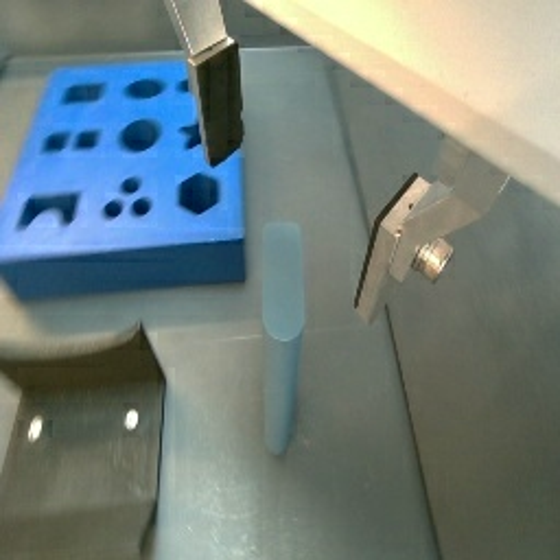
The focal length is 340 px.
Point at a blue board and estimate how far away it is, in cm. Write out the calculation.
Pixel: (112, 187)
Endpoints: (109, 67), (127, 287)
Span in the image = √((127 − 109)² + (287 − 67)²) = 221 px
Physical span ≈ 23.1 cm
Depth = focal length × physical span ÷ span in the image = 340 × 23.1 ÷ 221 = 35.5 cm
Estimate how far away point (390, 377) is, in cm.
30.3
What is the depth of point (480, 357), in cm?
25.2
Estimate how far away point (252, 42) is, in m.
0.535
